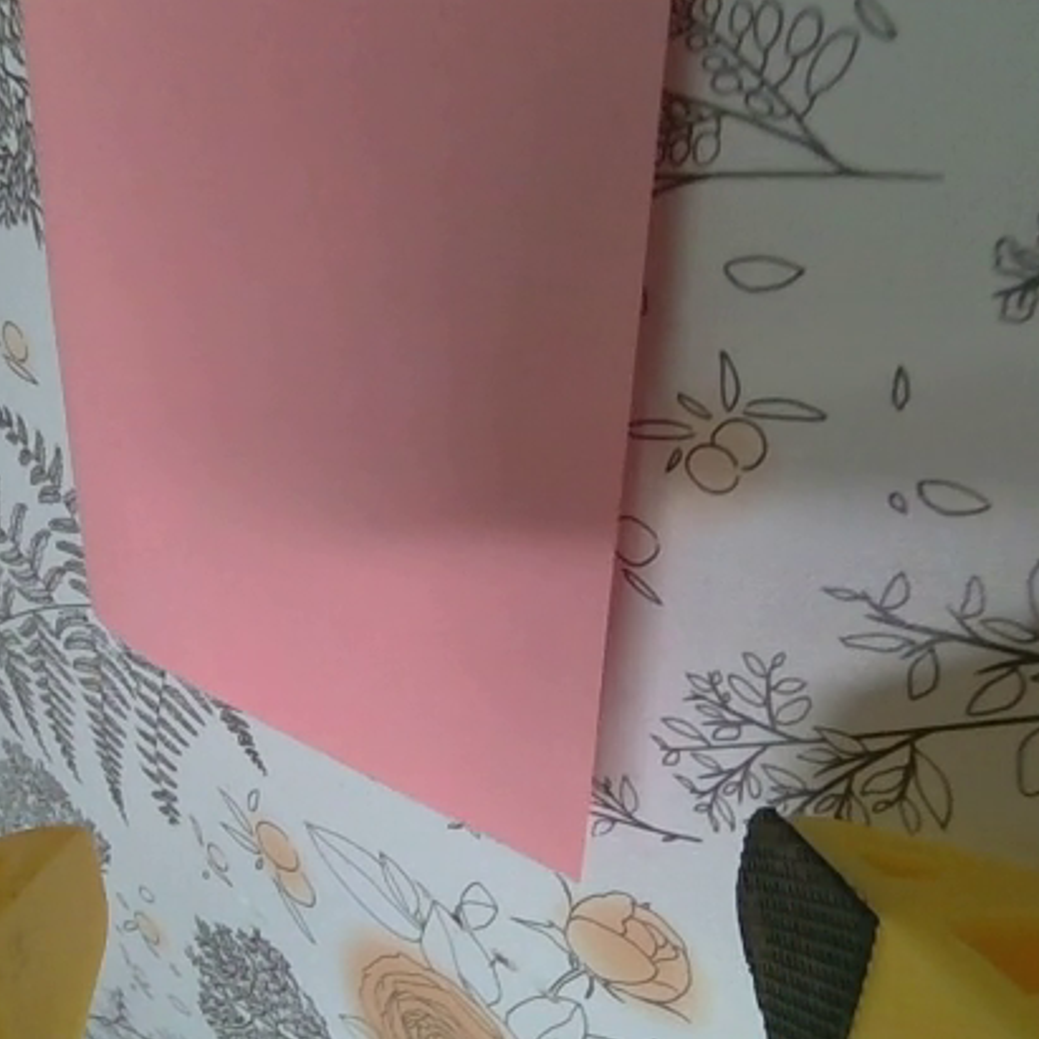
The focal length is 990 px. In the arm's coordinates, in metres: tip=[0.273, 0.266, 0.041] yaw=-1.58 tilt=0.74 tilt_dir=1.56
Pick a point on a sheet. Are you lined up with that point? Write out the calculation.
Sheet: pixel (360, 337)
Where the gripper would land if lowered straight down: (594, 719)
Gap right in the image ≈ -0.032 m
Gap up in the image ≈ 0.040 m
Image right, in the arm's axes = (cos(yaw), sin(yaw)) = (cos(-1.58), sin(-1.58)) = (-0.009, -1.000)
Image up, in the arm's axes = (-sin(yaw), cos(yaw)) = (1.000, -0.009)
Move = gap right × image right + gap up × image up = -0.032 × (-0.009, -1.000) + 0.040 × (1.000, -0.009) = (0.040, 0.032) m
Target = tip + move = (0.273, 0.266) + (0.040, 0.032) = (0.313, 0.298) m
Distance to move = √(0.040² + 0.032²) = 0.051 m
Lined up (within 0.02 m)? 0.051 ≥ 0.02, so no
